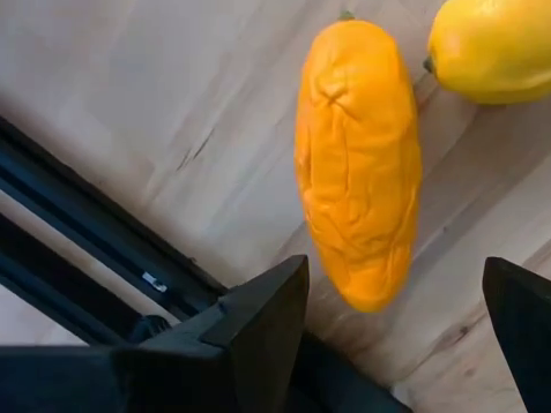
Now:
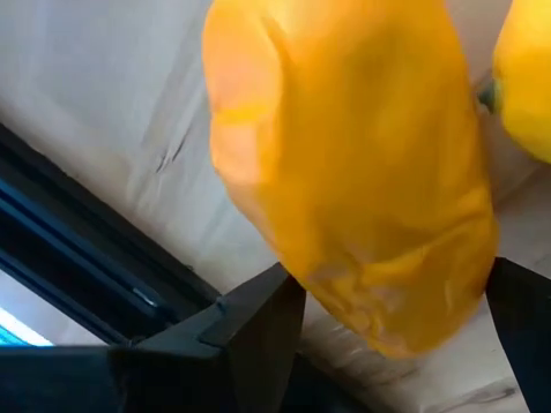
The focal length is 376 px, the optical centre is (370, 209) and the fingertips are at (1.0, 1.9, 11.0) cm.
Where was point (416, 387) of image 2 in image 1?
[393, 345]
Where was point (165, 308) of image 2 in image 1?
[172, 291]
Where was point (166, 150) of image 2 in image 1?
[189, 150]
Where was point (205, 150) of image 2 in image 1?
[222, 147]
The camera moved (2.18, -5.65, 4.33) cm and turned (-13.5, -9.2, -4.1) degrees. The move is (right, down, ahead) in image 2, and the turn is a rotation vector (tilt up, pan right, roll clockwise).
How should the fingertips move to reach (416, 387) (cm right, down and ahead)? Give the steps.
In image 1: (393, 345)
Lens distortion: small
Without the rotation = (393, 345) rotated by (13.5, 9.2, 4.1) degrees = (446, 256)
Disparity in y = 256 - 387 = -131 px
Pixels from centre = 256 - 209 = 47 px
Depth = (focal length × move down - pixels from centre × move ahead) / disparity = (376 × (-5.65) - 47 × 4.33) / (-131) = (-2124.4 - 203.51) / (-131) = -2327.91 / (-131) = 17.8 cm
Right of the camera = (x - centre x) × depth / focal length = (416 - 370) × 17.8 / 376 = 2.2 cm
Down from the camera = (y - centre y) × depth / focal length = (387 - 209) × 17.8 / 376 = 8.4 cm
From the fingertips = (right, down, depth) - fingertips = (2.2, 8.4, 17.8) - (1.0, 1.9, 11.0) = (1.2, 6.5, 6.8) cm
If I closed now, would that point be between the fingertips? no
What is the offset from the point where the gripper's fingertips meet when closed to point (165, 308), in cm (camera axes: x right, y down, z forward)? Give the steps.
In image 1: (172, 291)
Lens distortion: small
Without the rotation = (172, 291) rotated by (13.5, 9.2, 4.1) degrees = (245, 188)
Disparity in y = 188 - 308 = -120 px
Pixels from centre = 188 - 209 = -21 px
Depth = (focal length × move down - pixels from centre × move ahead) / disparity = (376 × (-5.65) - (-21) × 4.33) / (-120) = (-2124.4 - (-90.93)) / (-120) = -2033.47 / (-120) = 16.9 cm
Right of the camera = (x - centre x) × depth / focal length = (165 - 370) × 16.9 / 376 = -9.2 cm
Down from the camera = (y - centre y) × depth / focal length = (308 - 209) × 16.9 / 376 = 4.4 cm
From the fingertips = (right, down, depth) - fingertips = (-9.2, 4.4, 16.9) - (1.0, 1.9, 11.0) = (-10.2, 2.5, 5.9) cm
If I closed now, would that point be between the fingertips? no
